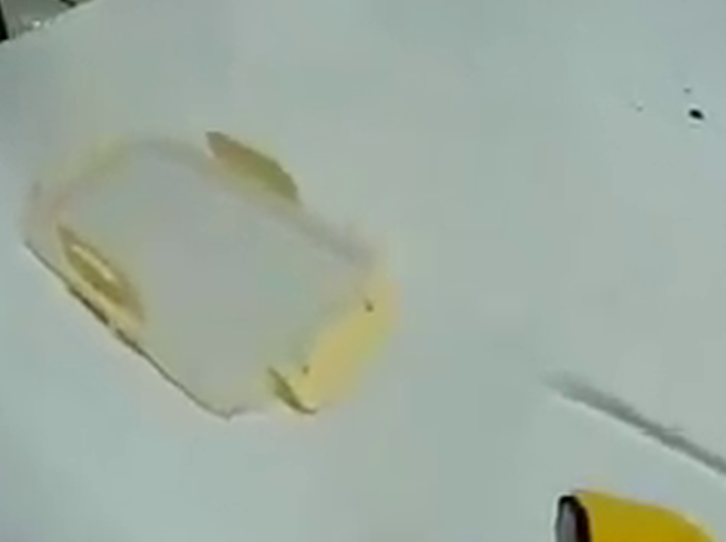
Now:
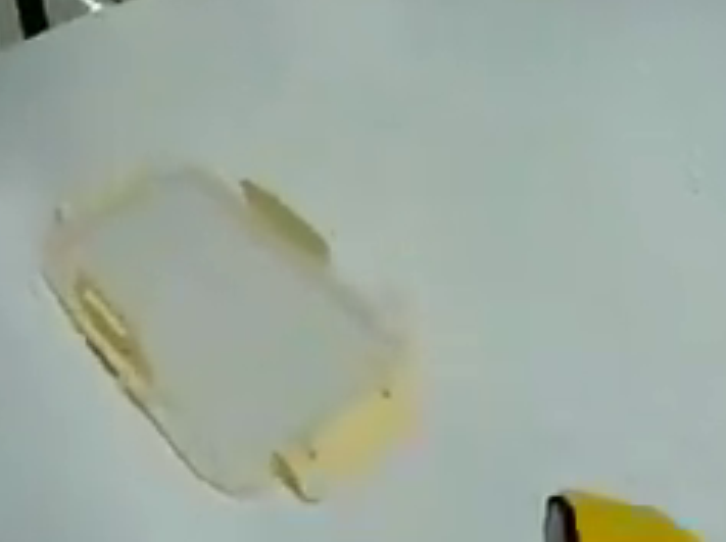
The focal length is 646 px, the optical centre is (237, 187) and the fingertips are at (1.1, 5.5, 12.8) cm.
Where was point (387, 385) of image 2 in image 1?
[369, 300]
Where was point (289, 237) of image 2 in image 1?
[259, 178]
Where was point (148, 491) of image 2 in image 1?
[147, 421]
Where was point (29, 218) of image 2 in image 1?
[8, 198]
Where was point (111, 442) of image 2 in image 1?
[105, 382]
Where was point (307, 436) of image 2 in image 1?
[300, 353]
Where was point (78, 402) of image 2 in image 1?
[69, 350]
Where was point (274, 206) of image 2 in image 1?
[242, 153]
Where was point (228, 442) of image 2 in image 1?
[220, 368]
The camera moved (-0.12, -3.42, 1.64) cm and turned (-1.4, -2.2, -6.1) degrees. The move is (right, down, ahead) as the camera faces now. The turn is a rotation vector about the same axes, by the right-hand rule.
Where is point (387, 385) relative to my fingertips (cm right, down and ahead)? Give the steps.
In image 1: (369, 300)
Lens distortion: too large to triangulate
Depth by eye ≈ 25.4 cm
Right of the camera ≈ 6.2 cm
Down from the camera ≈ 8.2 cm
Offset = (right, down, depth) - fingertips = (6.2, 8.2, 25.4) - (1.1, 5.5, 12.8) = (5.1, 2.7, 12.6) cm
Between the fingers? no
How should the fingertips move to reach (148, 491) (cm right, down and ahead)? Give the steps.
In image 1: (147, 421)
Lens distortion: too large to triangulate
Depth by eye ≈ 22.8 cm
Right of the camera ≈ -3.4 cm
Down from the camera ≈ 11.7 cm
Offset = (right, down, depth) - fingertips = (-3.4, 11.7, 22.8) - (1.1, 5.5, 12.8) = (-4.5, 6.2, 10.0) cm
Between the fingers? no
